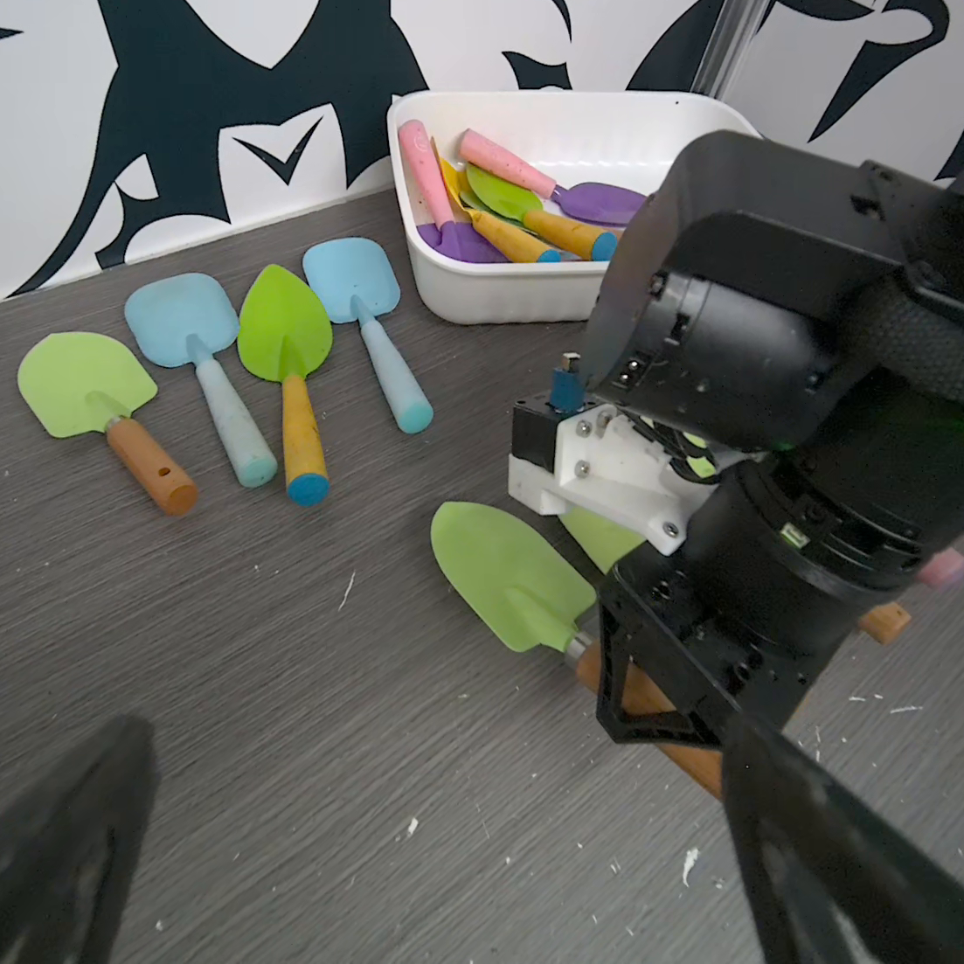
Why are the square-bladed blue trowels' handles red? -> Their handles aren't red; they are pale blue with teal ends.
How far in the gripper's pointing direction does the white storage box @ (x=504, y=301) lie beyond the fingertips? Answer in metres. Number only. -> 0.374
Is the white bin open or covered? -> The white bin is open, with no lid on it.
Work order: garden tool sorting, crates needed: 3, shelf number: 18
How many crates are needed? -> The work order calls for 3 crates.
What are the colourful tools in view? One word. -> Trowels
